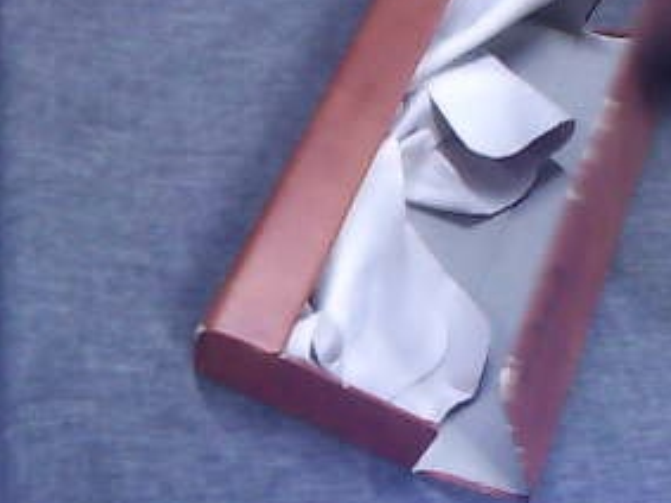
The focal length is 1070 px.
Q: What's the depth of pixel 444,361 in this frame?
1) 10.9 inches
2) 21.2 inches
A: 1
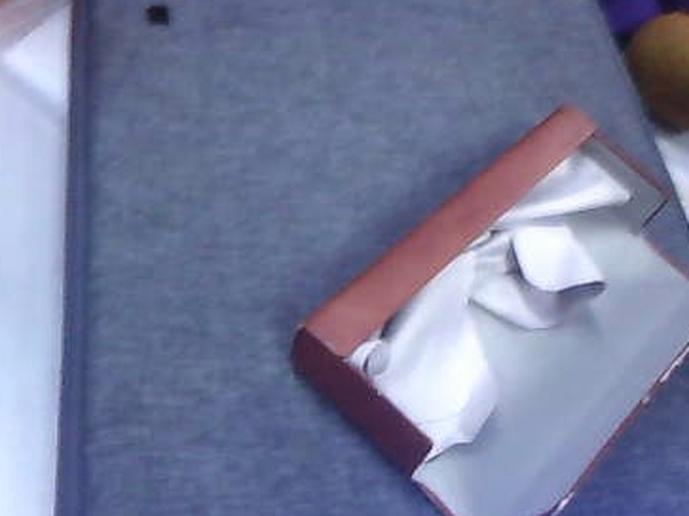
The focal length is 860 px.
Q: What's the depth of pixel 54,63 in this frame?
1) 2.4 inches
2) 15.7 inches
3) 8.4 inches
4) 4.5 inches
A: 2
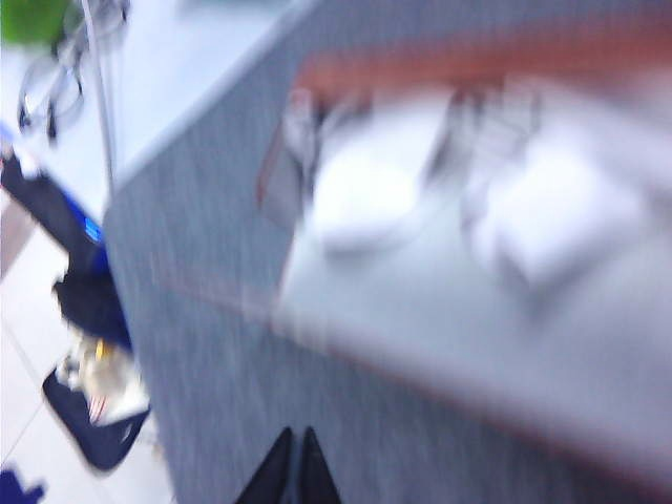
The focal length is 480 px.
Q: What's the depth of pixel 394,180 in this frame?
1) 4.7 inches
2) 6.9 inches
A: 2
